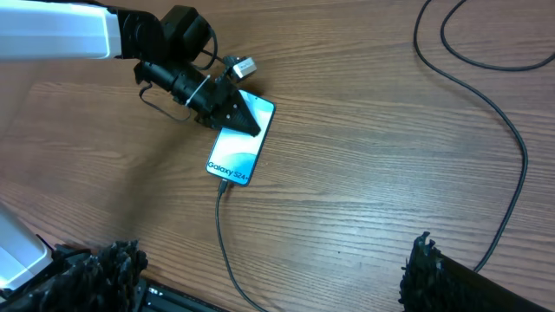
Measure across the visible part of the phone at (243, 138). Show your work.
Actual size ≈ 7.5 cm
Edge pixels: (221, 130), (261, 145)
Apparent size = √((261 - 221)² + (145 - 130)²) = 43 px
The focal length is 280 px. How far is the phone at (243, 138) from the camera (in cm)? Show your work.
Depth = focal length · actual size / apparent size = 280 · 7.5 / 43 = 48.8 cm
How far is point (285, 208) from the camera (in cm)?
44.6
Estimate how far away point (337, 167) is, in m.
0.442
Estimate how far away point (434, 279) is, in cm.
7.9
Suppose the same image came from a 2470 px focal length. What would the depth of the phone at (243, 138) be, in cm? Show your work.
Depth = focal length · actual size / apparent size = 2470 · 7.5 / 43 = 430.8 cm
